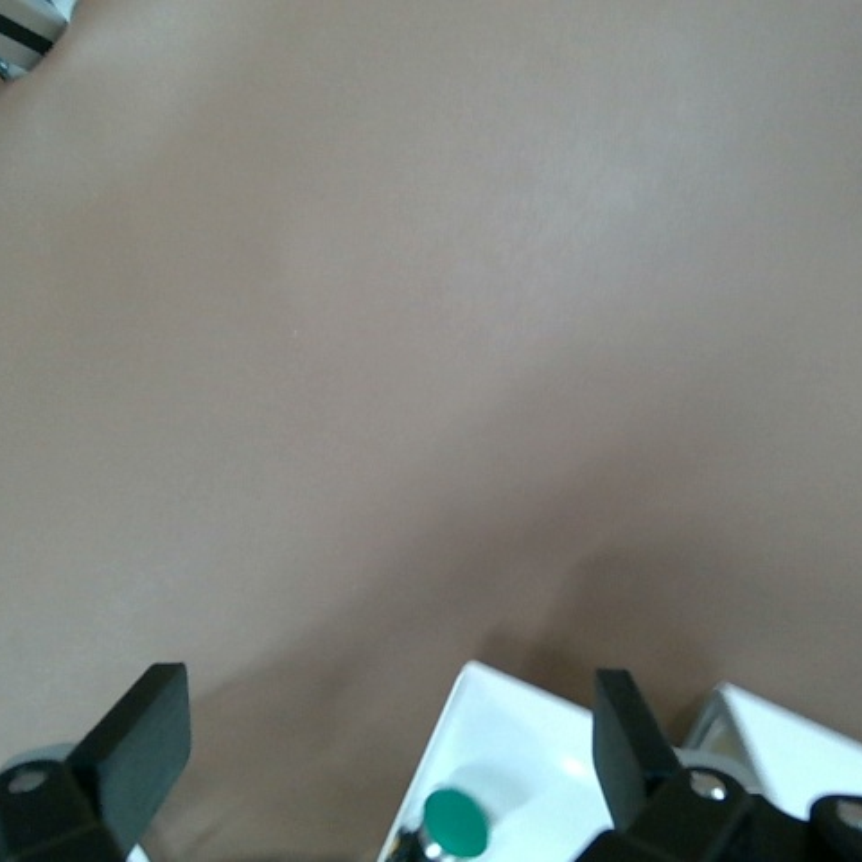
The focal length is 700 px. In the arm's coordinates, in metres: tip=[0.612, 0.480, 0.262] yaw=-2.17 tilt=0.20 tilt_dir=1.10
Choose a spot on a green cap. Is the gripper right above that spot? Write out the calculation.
Green cap: pixel (453, 821)
Going straight down, the gripper lands at: (506, 470)
Error right in the image ≈ -0.019 m
Error up in the image ≈ -0.169 m
Image right, in the arm's axes = (cos(yaw), sin(yaw)) = (cos(-2.17), sin(-2.17)) = (-0.564, -0.826)
Image up, in the arm's axes = (-sin(yaw), cos(yaw)) = (0.826, -0.564)
Move = error right × image right + error up × image up = -0.019 × (-0.564, -0.826) + (-0.169) × (0.826, -0.564) = (-0.129, 0.111) m
New position = tip + move = (0.612, 0.480) + (-0.129, 0.111) = (0.483, 0.591) m
Distance to move = √((-0.129)² + 0.111²) = 0.170 m
Lined up (within 0.02 m)? 0.170 ≥ 0.02, so no
